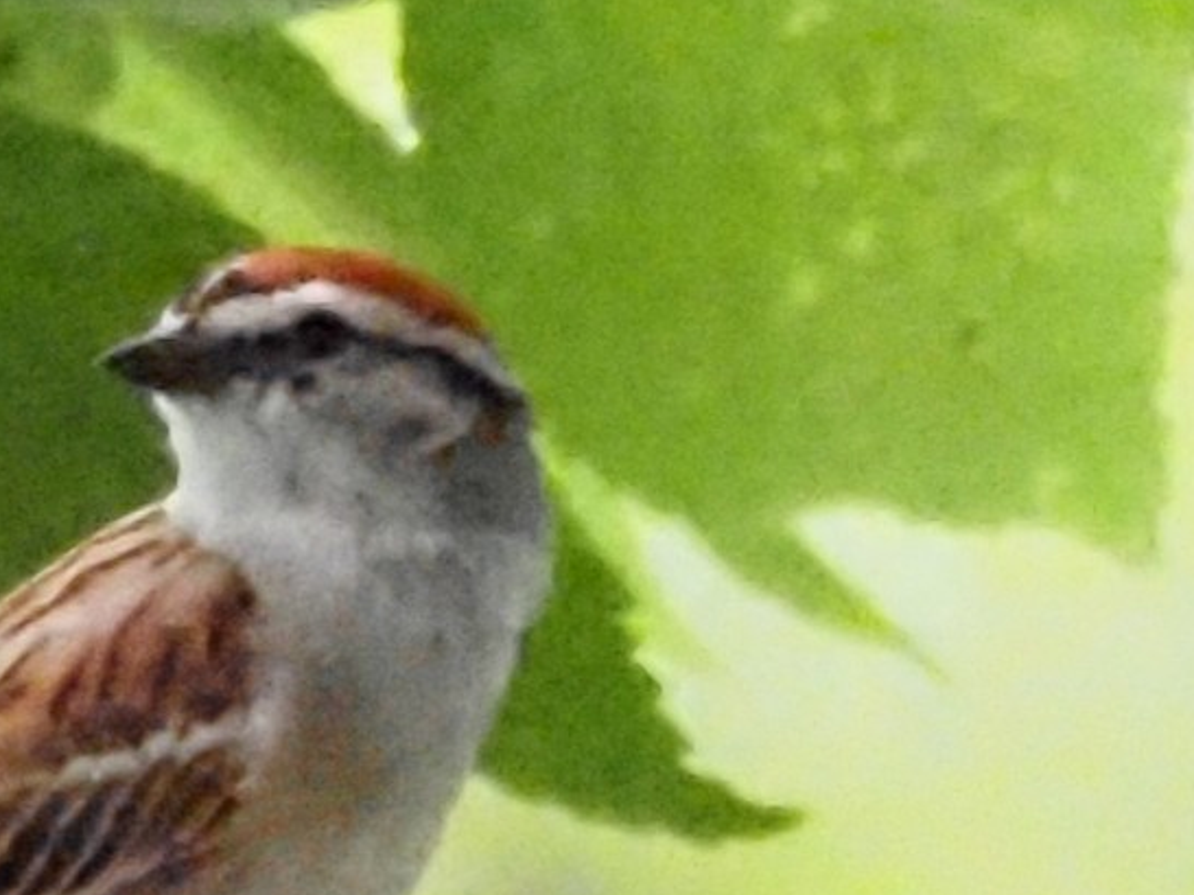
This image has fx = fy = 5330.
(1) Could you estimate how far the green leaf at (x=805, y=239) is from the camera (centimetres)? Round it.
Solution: 40 centimetres
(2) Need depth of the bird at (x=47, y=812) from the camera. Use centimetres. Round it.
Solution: 40 centimetres
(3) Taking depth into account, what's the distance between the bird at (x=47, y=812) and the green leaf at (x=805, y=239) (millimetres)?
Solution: 71 millimetres
